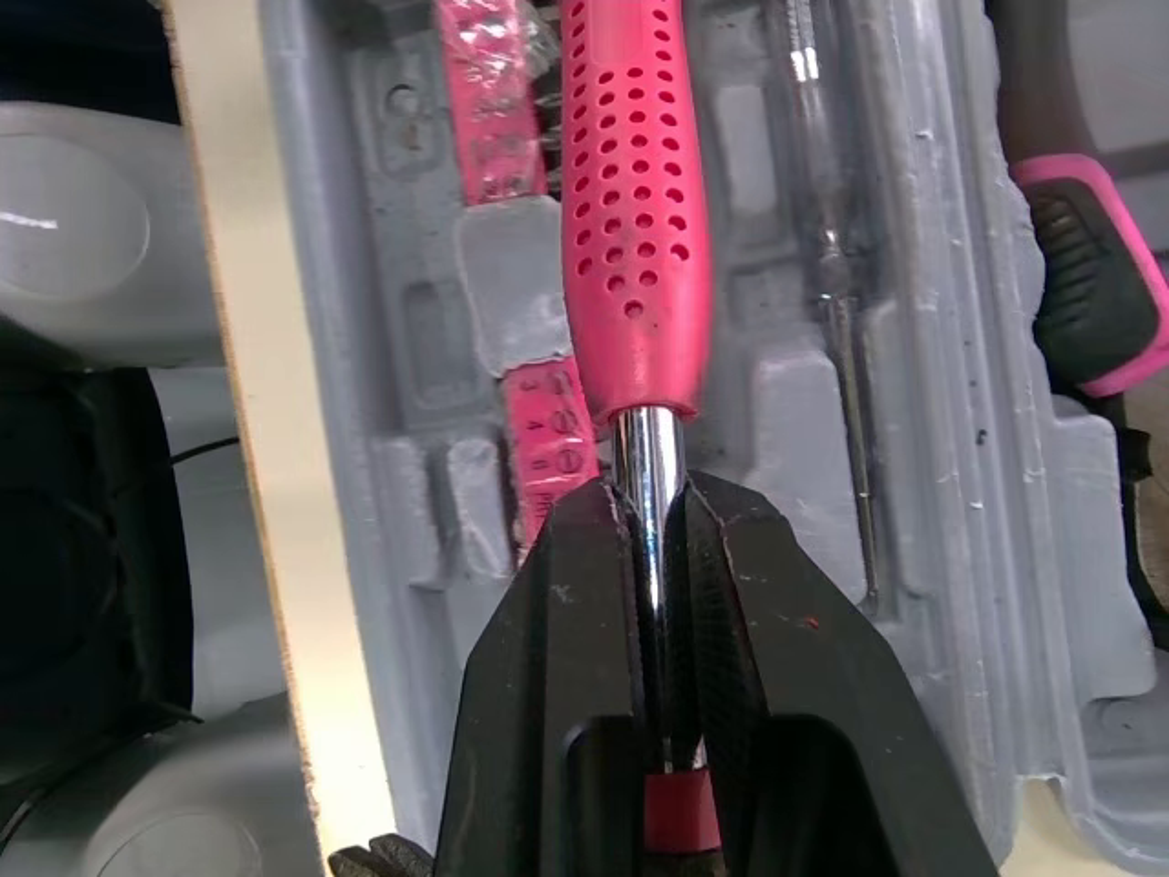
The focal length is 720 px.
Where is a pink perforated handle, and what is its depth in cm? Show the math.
Location: (634, 200)
Opposite edges: (565, 212), (704, 203)
Size in the image = √((704 - 565)² + (212 - 203)²) = 139 px
Actual size ≈ 2.0 cm
Distance = focal length · actual size / size in the image = 720 · 2.0 / 139 = 10.4 cm
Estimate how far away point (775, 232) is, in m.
0.139
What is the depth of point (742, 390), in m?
0.141
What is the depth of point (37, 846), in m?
0.238
